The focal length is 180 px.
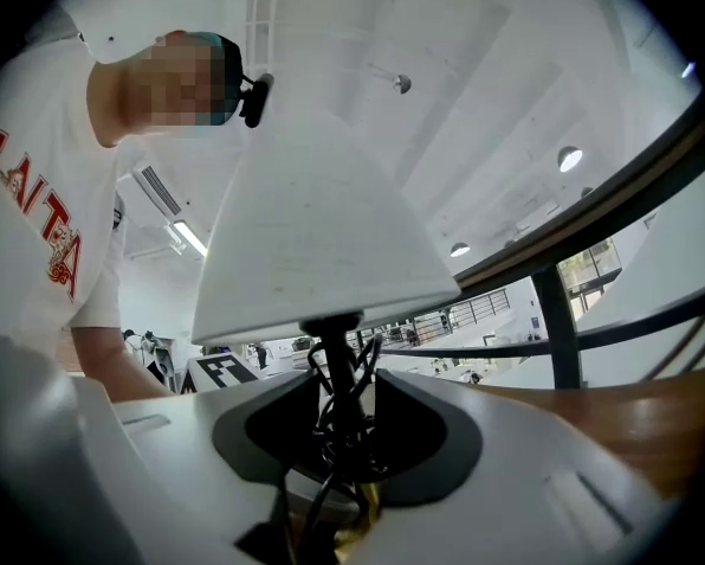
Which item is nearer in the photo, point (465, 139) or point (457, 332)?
point (465, 139)

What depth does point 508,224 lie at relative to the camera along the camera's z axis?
4262mm

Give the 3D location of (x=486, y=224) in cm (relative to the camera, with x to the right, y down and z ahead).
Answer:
(385.5, -167.4, 432.6)

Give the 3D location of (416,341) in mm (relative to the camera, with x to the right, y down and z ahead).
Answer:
(1685, 1539, 4382)

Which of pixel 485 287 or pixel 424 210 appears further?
pixel 424 210

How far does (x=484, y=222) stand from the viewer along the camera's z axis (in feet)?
13.944

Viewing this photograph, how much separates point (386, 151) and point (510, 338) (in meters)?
5.821

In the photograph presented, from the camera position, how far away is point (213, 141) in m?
1.585

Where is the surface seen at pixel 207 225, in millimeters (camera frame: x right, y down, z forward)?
(-2836, -1130, 2842)

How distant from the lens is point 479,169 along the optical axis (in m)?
2.828

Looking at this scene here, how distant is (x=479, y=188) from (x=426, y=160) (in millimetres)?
1599

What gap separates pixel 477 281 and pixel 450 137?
3357mm

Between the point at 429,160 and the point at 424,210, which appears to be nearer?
the point at 429,160

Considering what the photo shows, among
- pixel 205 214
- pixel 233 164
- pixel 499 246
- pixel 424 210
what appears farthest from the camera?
pixel 499 246

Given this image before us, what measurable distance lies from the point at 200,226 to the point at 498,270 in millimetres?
4275

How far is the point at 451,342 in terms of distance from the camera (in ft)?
14.174

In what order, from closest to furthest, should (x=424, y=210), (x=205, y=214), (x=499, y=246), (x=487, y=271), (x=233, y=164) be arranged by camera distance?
(x=487, y=271) < (x=233, y=164) < (x=205, y=214) < (x=424, y=210) < (x=499, y=246)

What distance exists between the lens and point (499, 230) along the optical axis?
4.530 metres

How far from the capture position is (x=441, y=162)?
2.778 metres

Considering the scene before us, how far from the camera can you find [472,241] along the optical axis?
4.865m

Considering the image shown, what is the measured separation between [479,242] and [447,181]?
2.840 meters

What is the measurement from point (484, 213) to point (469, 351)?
510.2 cm

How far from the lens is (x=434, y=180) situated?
3.152 m
